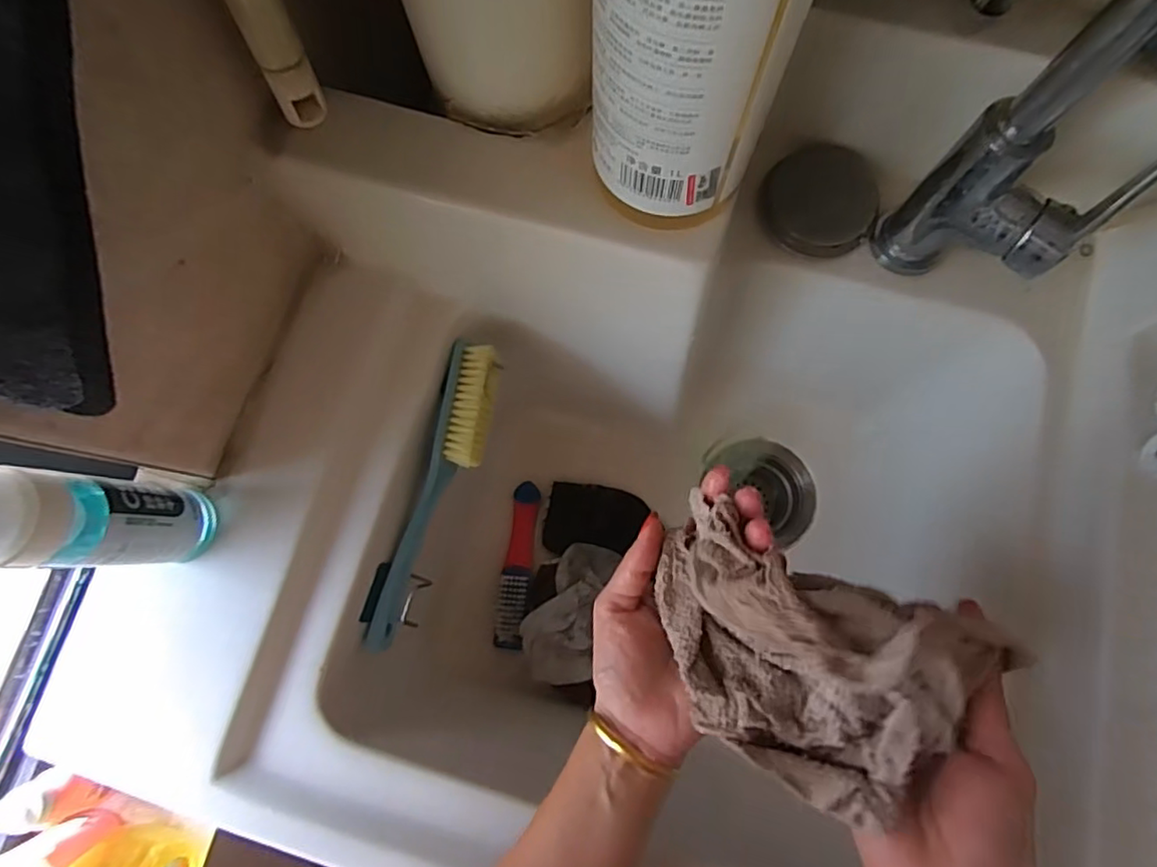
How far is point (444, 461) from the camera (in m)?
0.427
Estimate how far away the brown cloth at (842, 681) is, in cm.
28.9
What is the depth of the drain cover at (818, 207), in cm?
44.2
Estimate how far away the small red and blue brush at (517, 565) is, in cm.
58.0
